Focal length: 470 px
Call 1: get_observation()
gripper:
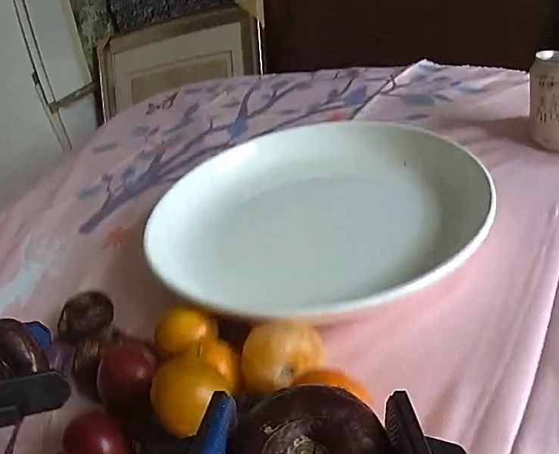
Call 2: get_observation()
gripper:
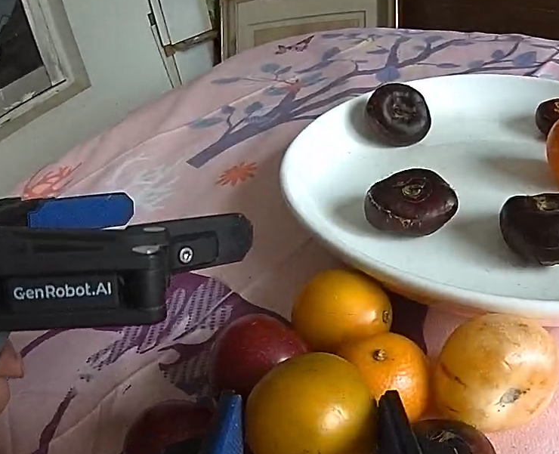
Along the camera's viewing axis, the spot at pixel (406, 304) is 19.9 centimetres out.
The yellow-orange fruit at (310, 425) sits 10.2 centimetres from the camera.
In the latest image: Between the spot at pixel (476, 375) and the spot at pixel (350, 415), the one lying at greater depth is the spot at pixel (476, 375).
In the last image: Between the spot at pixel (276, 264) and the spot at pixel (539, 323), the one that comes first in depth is the spot at pixel (539, 323).
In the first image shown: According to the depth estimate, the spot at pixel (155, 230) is 34.3 centimetres from the camera.
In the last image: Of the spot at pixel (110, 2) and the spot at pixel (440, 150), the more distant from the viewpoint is the spot at pixel (110, 2).
